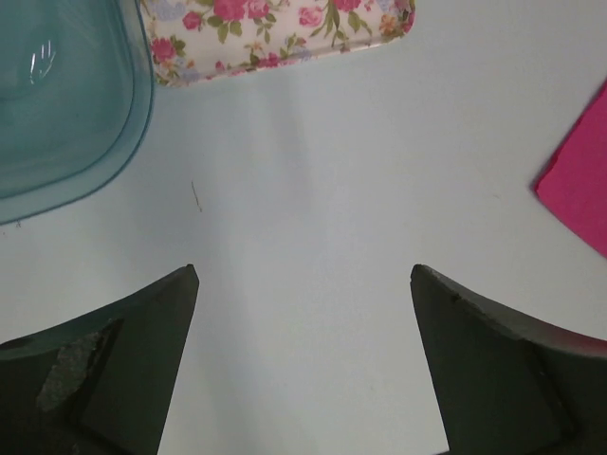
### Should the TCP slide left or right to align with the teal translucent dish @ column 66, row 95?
left

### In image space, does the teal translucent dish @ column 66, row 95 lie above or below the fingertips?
Above

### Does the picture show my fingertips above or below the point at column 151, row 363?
Above

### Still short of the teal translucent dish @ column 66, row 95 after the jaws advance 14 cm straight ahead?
Yes

